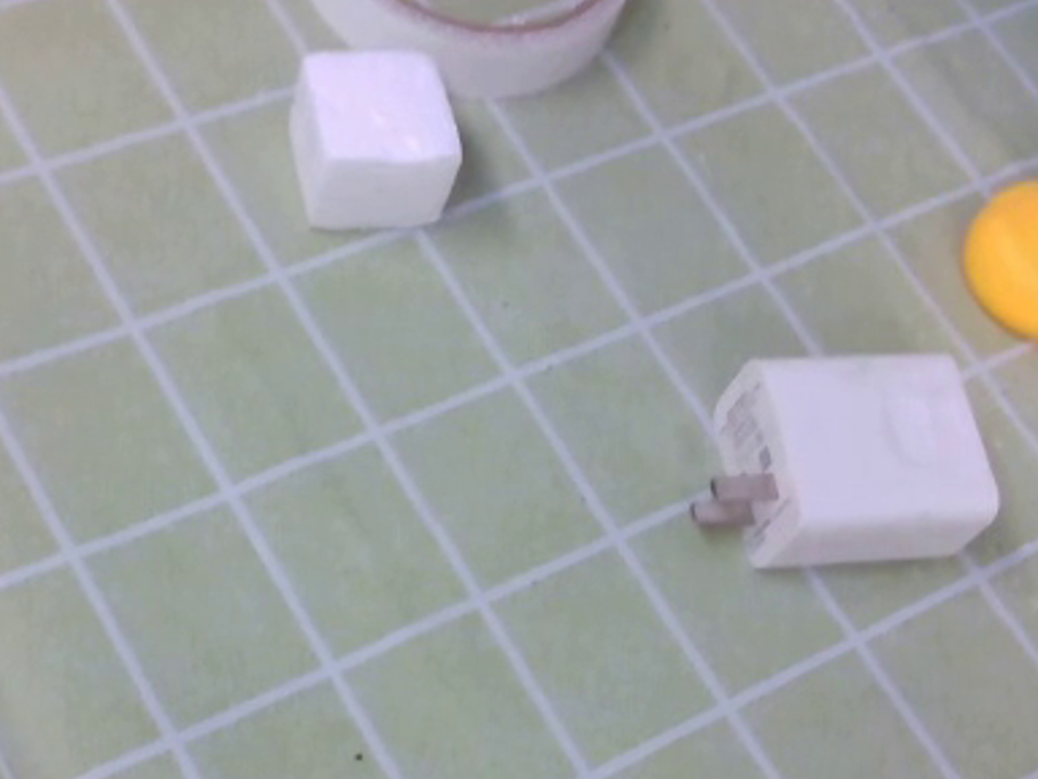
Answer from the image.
[request] How wide does the white cube @ 377,139 measure in centimetres? Leave out the unit.
[reply] 4.0
[request] Camera distance of the white cube @ 377,139 in centimetres? Leave out the unit.
[reply] 38.0
